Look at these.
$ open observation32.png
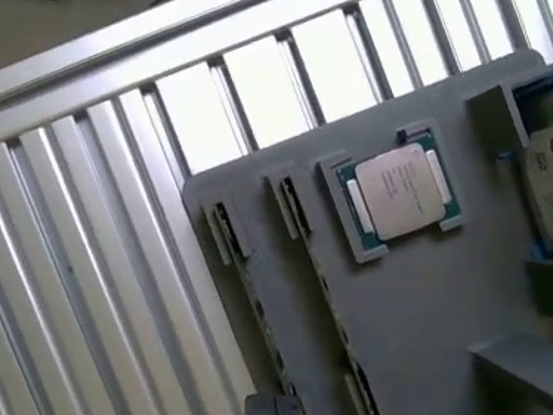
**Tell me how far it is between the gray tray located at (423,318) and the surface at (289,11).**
18.4cm

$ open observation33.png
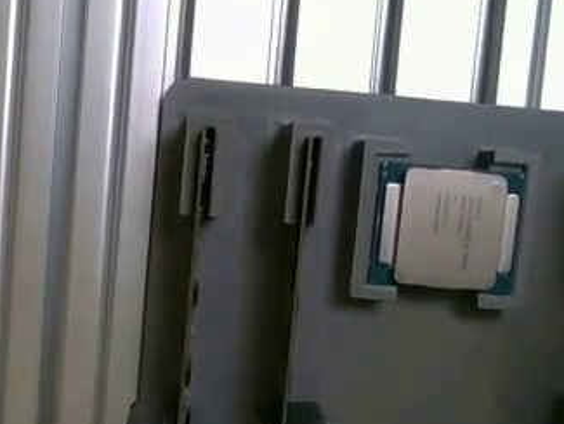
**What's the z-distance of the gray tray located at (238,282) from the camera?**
26.1cm

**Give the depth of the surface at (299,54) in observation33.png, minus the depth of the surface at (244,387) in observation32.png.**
-5.2cm

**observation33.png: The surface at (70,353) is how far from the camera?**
25.7cm

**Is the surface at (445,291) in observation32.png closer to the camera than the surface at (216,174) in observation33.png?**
No

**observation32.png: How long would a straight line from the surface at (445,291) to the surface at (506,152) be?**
8.1cm

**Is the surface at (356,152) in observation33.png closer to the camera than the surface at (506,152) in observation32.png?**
Yes

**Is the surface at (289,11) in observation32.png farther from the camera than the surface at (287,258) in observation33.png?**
Yes

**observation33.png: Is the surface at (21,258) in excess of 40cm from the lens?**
No

